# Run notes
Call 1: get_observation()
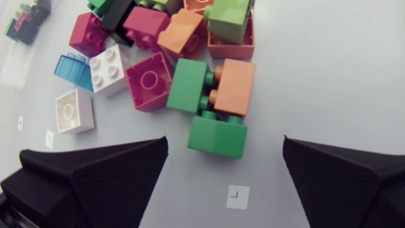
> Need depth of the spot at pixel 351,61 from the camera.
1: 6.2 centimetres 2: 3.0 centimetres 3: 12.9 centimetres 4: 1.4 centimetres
3: 12.9 centimetres
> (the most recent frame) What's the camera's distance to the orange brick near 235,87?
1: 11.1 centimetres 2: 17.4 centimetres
1: 11.1 centimetres
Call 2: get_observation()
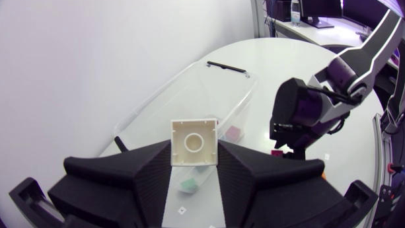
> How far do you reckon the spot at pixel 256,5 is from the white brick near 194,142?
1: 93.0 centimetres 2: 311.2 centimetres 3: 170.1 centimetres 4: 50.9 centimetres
1: 93.0 centimetres
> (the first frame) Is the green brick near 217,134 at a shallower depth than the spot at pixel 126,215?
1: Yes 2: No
2: No
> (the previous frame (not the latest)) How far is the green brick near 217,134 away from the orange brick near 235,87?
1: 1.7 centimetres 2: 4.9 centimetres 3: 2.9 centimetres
3: 2.9 centimetres
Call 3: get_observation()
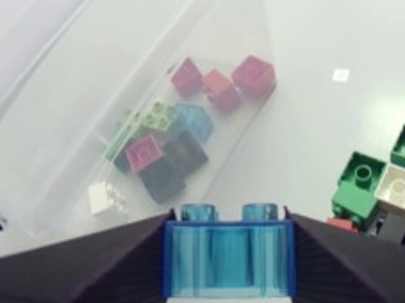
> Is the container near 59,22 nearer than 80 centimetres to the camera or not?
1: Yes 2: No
1: Yes
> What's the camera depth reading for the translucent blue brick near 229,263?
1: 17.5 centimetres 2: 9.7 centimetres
2: 9.7 centimetres
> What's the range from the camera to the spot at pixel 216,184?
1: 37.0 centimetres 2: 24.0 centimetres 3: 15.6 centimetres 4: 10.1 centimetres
1: 37.0 centimetres
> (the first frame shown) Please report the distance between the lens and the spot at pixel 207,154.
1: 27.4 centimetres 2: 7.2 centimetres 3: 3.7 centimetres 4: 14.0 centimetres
4: 14.0 centimetres
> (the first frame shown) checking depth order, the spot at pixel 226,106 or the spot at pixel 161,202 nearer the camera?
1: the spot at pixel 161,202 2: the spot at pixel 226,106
2: the spot at pixel 226,106
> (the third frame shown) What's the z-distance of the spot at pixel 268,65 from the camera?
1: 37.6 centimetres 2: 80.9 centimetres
1: 37.6 centimetres
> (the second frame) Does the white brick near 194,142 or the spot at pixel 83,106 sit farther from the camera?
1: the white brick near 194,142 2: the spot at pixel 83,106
2: the spot at pixel 83,106
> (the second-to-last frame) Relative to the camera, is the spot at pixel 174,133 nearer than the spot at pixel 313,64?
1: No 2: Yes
2: Yes
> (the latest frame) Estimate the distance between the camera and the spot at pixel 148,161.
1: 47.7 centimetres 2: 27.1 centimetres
2: 27.1 centimetres
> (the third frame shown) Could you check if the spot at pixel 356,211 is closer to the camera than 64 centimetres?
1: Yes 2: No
1: Yes
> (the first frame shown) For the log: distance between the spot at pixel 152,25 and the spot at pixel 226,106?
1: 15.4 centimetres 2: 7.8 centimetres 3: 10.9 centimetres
2: 7.8 centimetres
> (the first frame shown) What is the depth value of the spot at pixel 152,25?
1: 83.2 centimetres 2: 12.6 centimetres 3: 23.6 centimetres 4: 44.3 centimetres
2: 12.6 centimetres
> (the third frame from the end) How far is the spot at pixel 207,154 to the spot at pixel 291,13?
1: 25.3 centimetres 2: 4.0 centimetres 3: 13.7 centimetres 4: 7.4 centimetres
3: 13.7 centimetres
